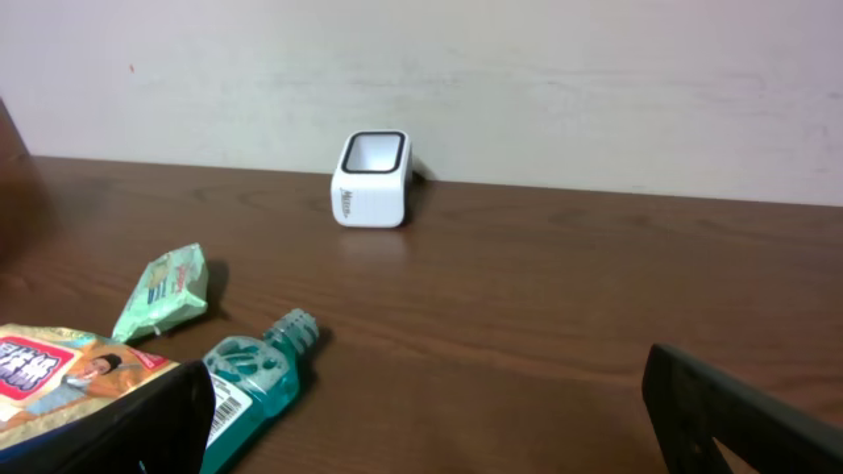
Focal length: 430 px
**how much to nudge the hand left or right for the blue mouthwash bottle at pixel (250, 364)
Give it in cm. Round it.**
Left 11 centimetres.

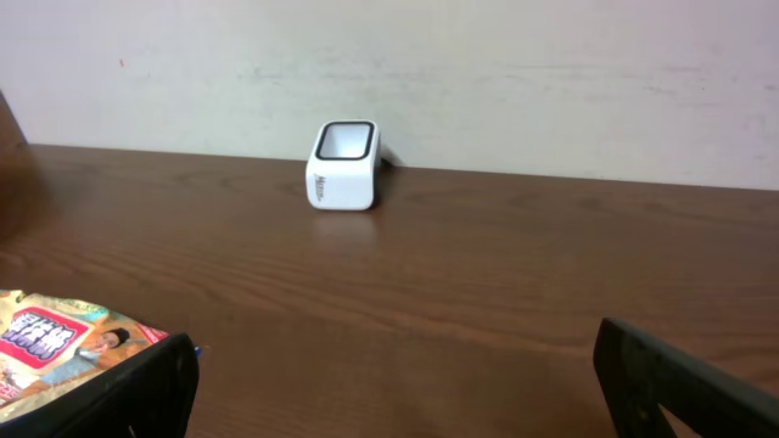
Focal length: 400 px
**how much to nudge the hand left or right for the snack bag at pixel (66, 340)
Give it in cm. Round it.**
Left 24 centimetres.

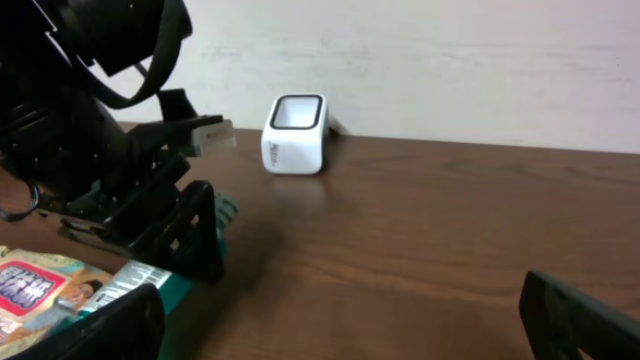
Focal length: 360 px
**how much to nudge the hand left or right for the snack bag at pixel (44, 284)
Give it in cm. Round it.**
Left 25 centimetres.

